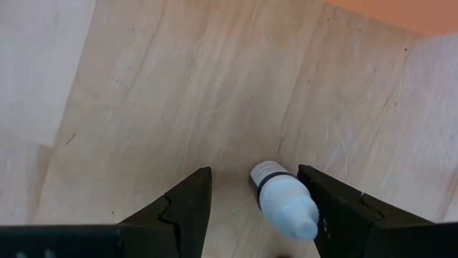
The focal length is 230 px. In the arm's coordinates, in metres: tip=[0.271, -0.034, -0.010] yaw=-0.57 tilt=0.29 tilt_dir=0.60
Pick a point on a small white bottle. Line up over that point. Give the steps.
Small white bottle: pixel (283, 201)
Spot straight below the gripper: (252, 171)
Error right in the image: about 0.003 m
Error up in the image: about -0.001 m
Image right, in the arm's axes = (cos(yaw), sin(yaw)) = (cos(-0.57), sin(-0.57)) = (0.842, -0.540)
Image up, in the arm's axes = (-sin(yaw), cos(yaw)) = (0.540, 0.842)
Move = error right * image right + error up * image up = 0.003 * (0.842, -0.540) + (-0.001) * (0.540, 0.842) = (0.002, -0.002) m
Goal = tip + move = (0.271, -0.034) + (0.002, -0.002) = (0.273, -0.036) m
Distance to move = sqrt(0.002^2 + (-0.002)^2) = 0.003 m
Lined up already (within 0.02 m)? 0.003 < 0.02, so yes
